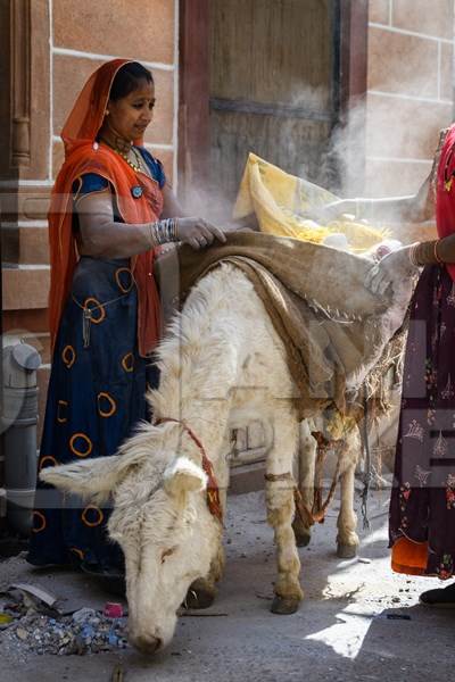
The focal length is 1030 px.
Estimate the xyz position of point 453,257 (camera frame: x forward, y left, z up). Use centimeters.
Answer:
(420, -92, 34)

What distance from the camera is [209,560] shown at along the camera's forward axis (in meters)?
4.08

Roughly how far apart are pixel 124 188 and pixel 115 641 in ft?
6.65

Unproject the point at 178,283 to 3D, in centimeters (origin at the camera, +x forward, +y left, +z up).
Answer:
(486, 23, 27)

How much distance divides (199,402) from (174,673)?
41.7 inches

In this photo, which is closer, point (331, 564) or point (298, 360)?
point (298, 360)

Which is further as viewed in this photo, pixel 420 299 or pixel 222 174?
pixel 222 174

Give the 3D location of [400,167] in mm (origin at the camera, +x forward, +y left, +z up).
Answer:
(7789, -1314, 1314)

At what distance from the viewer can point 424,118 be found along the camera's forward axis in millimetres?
7965

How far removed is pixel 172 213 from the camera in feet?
17.3

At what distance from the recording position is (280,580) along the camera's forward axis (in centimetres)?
468

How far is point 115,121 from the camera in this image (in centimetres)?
482

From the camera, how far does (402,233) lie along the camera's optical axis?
22.6ft

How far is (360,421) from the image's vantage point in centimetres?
536

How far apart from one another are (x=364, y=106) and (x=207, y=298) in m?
3.48

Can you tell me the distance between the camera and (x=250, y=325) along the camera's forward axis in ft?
14.7

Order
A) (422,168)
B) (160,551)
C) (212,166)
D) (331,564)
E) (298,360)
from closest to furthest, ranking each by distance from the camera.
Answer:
(160,551) → (298,360) → (331,564) → (212,166) → (422,168)

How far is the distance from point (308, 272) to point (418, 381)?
0.69 m

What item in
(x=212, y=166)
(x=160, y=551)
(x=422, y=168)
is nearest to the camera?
(x=160, y=551)

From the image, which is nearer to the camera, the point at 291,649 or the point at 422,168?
the point at 291,649

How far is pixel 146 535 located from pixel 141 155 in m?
2.13

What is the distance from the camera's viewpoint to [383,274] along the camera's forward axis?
14.9 feet

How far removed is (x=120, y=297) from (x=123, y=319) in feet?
0.37
